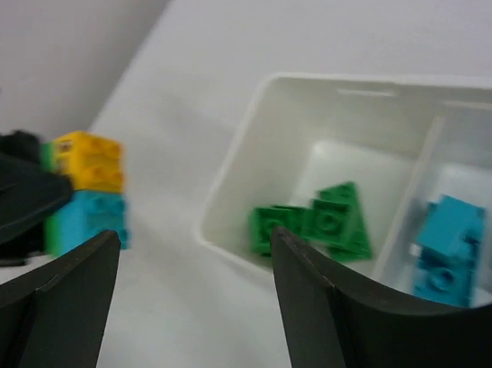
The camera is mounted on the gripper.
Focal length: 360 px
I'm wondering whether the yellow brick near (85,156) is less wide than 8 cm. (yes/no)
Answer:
Yes.
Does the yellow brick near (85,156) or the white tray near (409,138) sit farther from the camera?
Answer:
The white tray.
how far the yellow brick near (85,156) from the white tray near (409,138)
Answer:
Around 22.4 cm.
